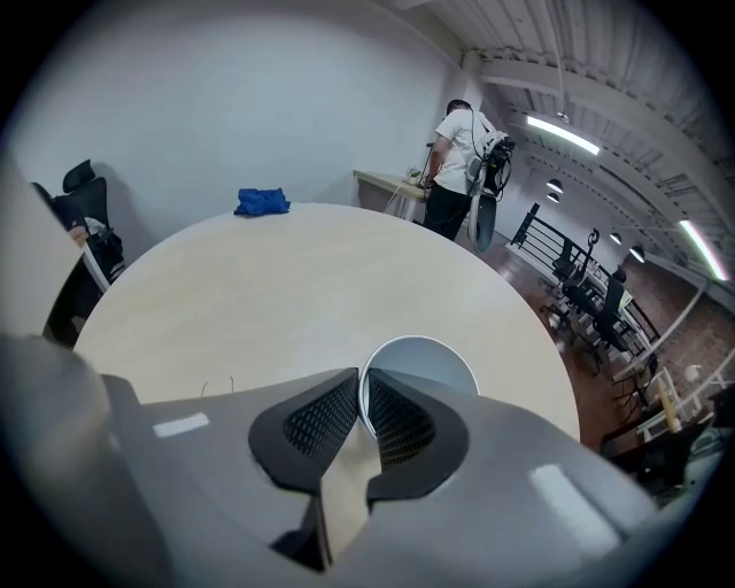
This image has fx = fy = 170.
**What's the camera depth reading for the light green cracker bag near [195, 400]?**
Not found.

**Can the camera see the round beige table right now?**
Yes.

